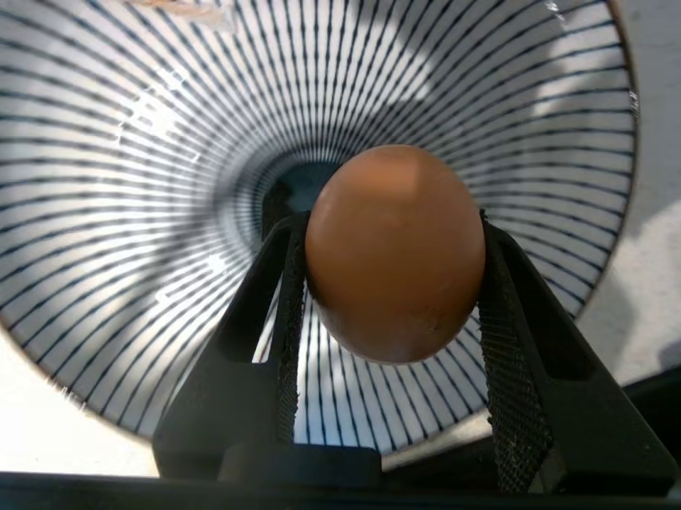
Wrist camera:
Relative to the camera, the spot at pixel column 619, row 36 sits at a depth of 11.3 centimeters.
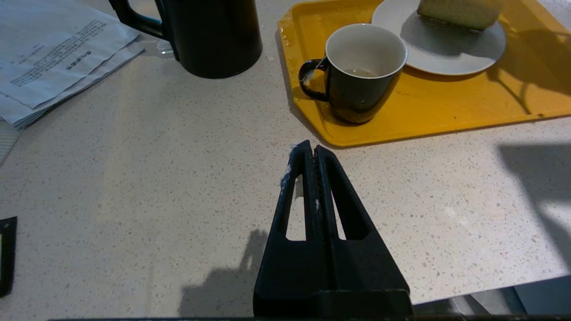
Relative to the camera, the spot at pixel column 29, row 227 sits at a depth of 32.3 centimeters.
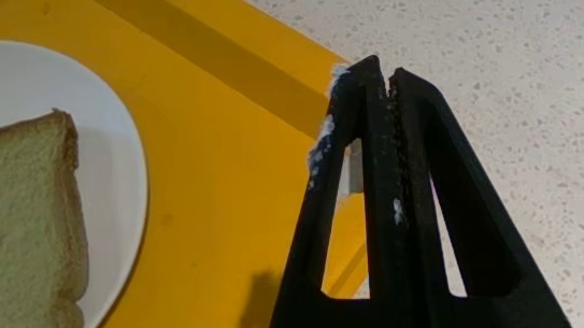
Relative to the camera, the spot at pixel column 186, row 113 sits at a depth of 39.0 centimeters.
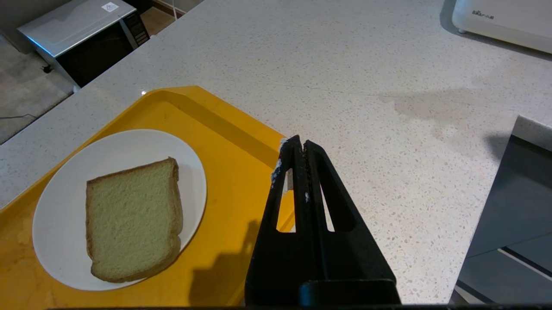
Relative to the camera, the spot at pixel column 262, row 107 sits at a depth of 43.2 centimeters.
